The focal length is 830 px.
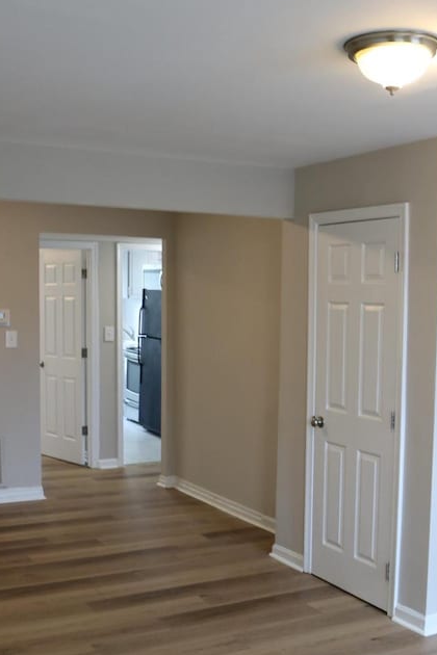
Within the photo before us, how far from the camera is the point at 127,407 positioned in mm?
11091

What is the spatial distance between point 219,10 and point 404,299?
7.00ft

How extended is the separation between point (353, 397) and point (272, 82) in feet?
6.44

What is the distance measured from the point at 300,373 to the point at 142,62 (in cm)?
251

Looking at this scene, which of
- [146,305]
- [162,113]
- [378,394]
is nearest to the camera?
[162,113]

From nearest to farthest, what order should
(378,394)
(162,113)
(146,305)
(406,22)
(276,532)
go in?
(406,22), (162,113), (378,394), (276,532), (146,305)

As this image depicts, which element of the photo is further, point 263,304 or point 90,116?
point 263,304

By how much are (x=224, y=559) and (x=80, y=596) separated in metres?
1.01

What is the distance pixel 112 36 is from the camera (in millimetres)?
2422

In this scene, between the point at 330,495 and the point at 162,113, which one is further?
the point at 330,495

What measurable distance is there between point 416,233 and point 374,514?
1441mm

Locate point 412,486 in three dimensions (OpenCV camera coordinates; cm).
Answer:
(94, 77, 398)

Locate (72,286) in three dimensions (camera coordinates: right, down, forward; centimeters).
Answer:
(-135, -38, 768)

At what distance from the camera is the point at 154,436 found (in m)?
9.47

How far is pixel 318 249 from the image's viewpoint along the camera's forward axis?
4654 mm

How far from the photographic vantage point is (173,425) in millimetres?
6821

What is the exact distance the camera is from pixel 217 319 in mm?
6209

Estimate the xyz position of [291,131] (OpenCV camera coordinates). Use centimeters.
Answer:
(33, -88, 379)

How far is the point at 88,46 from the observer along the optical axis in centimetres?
252

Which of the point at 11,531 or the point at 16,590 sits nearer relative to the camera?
the point at 16,590

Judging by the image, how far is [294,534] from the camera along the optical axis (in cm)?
487

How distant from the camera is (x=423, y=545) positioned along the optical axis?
154 inches

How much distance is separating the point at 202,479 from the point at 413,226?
318cm
